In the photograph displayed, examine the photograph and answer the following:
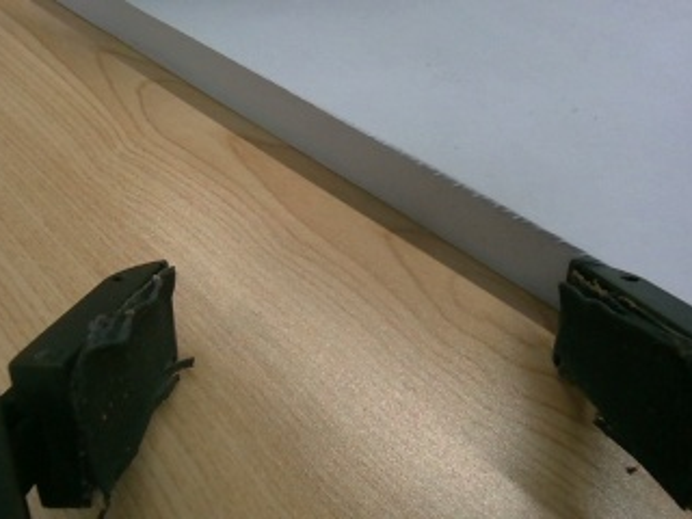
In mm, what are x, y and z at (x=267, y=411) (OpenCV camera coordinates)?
(-16, 31, 96)

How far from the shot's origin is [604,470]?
0.092m

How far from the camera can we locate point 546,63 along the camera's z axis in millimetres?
131

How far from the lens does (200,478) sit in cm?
8.9

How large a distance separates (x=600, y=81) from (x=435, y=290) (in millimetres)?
73

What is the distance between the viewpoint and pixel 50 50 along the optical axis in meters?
0.164

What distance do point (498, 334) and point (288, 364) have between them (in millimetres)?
47

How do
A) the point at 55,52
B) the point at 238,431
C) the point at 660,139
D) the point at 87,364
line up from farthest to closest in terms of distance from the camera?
1. the point at 55,52
2. the point at 660,139
3. the point at 238,431
4. the point at 87,364

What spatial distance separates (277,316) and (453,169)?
52 millimetres

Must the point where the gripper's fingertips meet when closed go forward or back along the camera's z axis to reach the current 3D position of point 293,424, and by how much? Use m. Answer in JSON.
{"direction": "back", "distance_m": 0.018}

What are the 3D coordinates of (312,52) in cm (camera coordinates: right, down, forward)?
(-1.0, -5.8, 13.1)

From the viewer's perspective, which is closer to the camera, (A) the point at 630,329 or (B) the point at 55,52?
(A) the point at 630,329

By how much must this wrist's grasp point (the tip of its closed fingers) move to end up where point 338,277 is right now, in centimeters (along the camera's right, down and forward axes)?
(-0.5, -0.2, 0.2)

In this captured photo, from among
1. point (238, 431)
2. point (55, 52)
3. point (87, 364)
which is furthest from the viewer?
point (55, 52)

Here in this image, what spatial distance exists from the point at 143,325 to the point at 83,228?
0.062 metres

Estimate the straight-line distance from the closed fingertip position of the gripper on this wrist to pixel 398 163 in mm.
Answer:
31

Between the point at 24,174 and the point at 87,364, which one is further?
the point at 24,174

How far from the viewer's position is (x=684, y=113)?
0.122 m

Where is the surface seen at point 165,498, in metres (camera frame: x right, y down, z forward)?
(-0.034, 0.045, 0.086)

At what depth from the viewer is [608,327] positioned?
0.073 meters

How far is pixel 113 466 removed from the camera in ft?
0.215

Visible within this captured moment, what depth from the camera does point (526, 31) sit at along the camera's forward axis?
5.52 inches

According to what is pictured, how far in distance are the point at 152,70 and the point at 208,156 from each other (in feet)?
0.160

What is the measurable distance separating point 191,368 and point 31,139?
95 mm

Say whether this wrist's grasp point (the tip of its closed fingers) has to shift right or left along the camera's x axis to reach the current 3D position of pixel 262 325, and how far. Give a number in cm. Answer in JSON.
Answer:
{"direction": "left", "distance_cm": 2.2}

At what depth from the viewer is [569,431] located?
0.096 meters

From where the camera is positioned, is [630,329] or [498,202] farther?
[498,202]
